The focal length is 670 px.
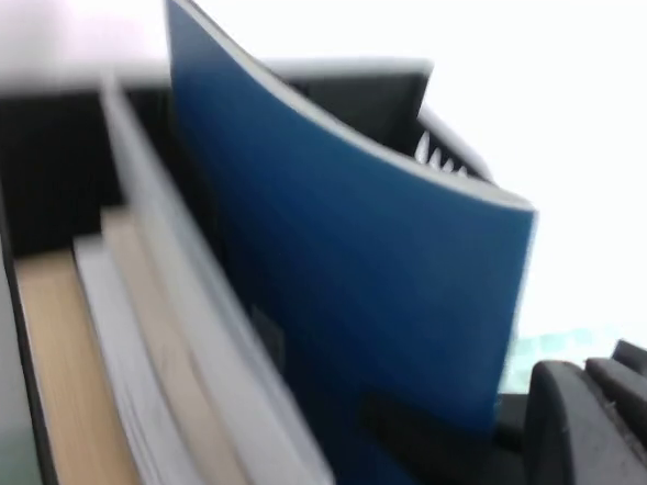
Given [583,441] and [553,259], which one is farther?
[553,259]

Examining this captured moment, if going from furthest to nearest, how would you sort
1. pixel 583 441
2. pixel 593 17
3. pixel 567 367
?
1. pixel 593 17
2. pixel 567 367
3. pixel 583 441

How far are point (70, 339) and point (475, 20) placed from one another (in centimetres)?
33.2

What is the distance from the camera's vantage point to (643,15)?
20.37 inches

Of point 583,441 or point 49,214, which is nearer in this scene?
point 583,441

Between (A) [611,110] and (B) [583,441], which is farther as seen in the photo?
(A) [611,110]

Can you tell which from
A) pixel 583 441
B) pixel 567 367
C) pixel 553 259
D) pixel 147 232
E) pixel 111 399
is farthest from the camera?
pixel 553 259

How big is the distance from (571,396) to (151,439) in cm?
17.0

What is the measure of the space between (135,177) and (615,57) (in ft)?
1.340

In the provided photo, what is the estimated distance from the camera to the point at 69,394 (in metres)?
0.245

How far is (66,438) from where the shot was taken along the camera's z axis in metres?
0.231

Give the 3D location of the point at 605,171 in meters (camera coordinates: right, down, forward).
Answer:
(0.267, -0.067, 0.636)

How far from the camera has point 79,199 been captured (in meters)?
0.358

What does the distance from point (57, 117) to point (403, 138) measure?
0.724 feet

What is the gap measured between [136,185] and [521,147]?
0.358 meters

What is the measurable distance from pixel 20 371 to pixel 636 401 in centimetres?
46.4

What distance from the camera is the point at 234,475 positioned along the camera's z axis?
0.741 feet

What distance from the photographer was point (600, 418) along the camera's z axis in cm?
9.2

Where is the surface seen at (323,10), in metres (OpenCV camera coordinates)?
(0.000, -0.138, 0.397)

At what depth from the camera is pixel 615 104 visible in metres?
0.575

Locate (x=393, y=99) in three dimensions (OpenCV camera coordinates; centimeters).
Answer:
(4.6, -9.4, 43.9)

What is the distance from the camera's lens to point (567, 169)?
1.993 ft

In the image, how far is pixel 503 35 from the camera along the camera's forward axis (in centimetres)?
47.0
